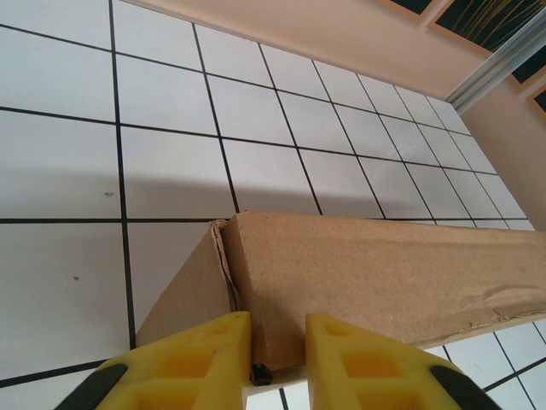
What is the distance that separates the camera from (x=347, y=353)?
0.232ft

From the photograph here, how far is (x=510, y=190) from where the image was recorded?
69.8cm

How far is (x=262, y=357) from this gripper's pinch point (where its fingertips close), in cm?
0.9

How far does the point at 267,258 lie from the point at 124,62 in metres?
0.330

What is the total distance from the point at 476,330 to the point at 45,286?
24.0cm

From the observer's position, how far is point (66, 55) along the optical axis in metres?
0.318

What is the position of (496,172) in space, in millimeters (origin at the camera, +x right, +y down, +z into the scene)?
(484, -73, 718)

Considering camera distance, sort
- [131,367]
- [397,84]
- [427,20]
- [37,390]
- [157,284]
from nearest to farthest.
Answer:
1. [131,367]
2. [37,390]
3. [157,284]
4. [427,20]
5. [397,84]

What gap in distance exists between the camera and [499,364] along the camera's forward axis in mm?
374

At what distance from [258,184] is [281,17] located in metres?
0.316

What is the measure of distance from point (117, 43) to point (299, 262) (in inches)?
14.08

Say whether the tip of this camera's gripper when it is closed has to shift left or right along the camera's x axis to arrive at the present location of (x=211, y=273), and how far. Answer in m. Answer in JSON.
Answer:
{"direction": "left", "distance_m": 0.021}

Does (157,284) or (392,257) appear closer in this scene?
(392,257)

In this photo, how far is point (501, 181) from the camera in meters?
0.652

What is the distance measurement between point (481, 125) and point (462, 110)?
0.058 metres

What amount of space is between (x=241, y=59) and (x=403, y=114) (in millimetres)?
316

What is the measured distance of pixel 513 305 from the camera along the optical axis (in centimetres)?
15.6

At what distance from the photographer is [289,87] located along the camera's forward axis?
0.472 metres

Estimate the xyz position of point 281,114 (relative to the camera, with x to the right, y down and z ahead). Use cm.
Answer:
(1.2, -11.8, 42.9)

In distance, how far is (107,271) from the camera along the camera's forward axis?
235 millimetres

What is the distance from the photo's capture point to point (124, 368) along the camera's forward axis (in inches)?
2.51

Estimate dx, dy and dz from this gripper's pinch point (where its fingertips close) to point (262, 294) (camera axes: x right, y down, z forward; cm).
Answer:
(-0.4, -0.9, 0.3)

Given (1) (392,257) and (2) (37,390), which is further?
(2) (37,390)

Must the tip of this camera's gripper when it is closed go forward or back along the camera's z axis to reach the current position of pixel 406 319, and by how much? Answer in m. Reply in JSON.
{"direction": "forward", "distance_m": 0.025}

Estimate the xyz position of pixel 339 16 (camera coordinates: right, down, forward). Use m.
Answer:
(0.110, -0.306, 0.539)

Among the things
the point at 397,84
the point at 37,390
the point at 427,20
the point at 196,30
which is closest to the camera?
the point at 37,390

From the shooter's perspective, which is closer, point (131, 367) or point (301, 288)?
point (131, 367)
